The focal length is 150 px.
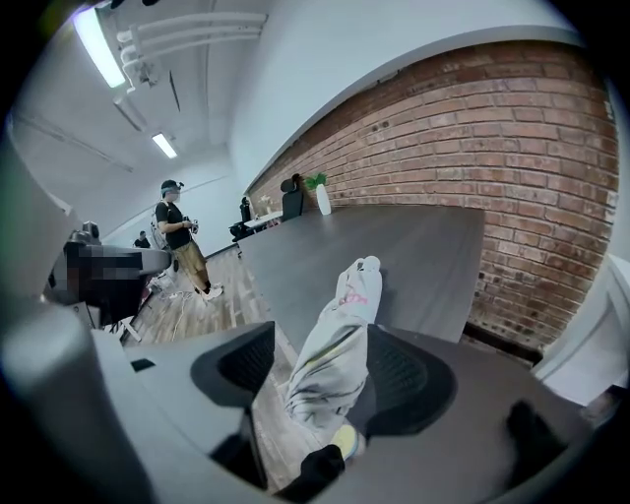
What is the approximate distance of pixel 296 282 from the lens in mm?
353

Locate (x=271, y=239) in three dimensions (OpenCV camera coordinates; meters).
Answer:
(-0.252, -0.065, 0.794)

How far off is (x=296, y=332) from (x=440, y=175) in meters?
0.81

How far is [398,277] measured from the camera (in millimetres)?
272

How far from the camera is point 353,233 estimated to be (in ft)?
1.75

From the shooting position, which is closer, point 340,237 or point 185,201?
point 340,237

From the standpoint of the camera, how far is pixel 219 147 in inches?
134.21

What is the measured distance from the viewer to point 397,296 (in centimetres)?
23.1

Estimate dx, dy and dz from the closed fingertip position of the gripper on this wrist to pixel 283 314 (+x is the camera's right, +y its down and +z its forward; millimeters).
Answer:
(-56, 66, 159)

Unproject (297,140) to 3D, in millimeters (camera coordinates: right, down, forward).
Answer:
(-183, -1055, 1210)

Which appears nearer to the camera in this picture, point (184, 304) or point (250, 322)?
point (250, 322)

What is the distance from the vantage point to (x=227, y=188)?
3.92 meters

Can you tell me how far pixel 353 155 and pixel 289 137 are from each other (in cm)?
62.0

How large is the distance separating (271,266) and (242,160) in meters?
3.17

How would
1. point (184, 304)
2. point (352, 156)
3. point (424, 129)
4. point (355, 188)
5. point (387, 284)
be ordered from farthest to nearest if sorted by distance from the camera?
1. point (184, 304)
2. point (355, 188)
3. point (352, 156)
4. point (424, 129)
5. point (387, 284)

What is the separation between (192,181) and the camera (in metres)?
3.32

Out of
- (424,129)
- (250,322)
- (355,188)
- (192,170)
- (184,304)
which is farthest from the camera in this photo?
(192,170)

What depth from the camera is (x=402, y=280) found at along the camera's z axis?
261 millimetres

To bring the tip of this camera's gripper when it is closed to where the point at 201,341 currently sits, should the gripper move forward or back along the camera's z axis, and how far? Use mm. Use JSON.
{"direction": "back", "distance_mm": 52}

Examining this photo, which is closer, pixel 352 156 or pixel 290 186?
pixel 352 156

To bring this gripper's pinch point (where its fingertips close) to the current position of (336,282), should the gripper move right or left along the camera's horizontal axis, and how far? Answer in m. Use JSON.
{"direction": "right", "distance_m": 0.048}

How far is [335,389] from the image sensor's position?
0.09 metres

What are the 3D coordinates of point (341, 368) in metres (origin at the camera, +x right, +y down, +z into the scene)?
(0.019, 0.095, 0.101)

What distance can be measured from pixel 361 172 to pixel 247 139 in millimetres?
2137

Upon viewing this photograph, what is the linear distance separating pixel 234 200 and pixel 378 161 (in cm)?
457.2

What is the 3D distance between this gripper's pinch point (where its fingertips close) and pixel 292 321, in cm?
15.9

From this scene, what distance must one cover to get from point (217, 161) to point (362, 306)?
528.0cm
